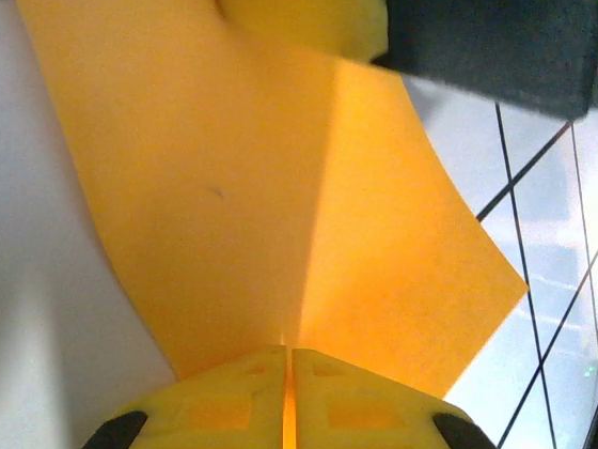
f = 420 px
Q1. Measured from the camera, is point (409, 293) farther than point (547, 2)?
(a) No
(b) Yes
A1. b

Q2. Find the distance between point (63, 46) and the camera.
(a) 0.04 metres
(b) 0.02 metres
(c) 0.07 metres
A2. c

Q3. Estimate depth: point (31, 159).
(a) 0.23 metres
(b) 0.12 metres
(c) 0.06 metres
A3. c

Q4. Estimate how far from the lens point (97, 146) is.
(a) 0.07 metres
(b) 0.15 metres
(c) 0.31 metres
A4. a

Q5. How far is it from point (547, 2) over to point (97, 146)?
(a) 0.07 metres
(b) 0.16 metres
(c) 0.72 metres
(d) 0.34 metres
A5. a

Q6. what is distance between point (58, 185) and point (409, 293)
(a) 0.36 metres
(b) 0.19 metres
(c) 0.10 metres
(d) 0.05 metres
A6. c

